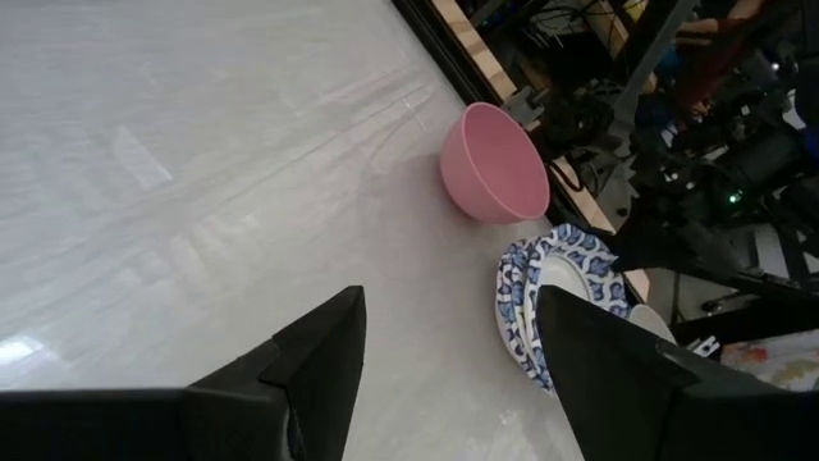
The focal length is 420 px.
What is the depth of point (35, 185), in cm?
24.0
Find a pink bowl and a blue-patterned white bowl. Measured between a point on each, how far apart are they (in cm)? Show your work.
Pink bowl: at (493, 170), depth: about 53.2 cm
Blue-patterned white bowl: at (572, 245), depth: about 50.1 cm
Offset across the image: about 13.1 cm
Depth offset = 53.2 - 50.1 = 3.1 cm
Straight-line distance = sqrt(offset across the image^2 + depth offset^2) = sqrt(13.1^2 + 3.1^2) = 13.5 cm
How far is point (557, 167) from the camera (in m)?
0.621
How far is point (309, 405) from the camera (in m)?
0.067
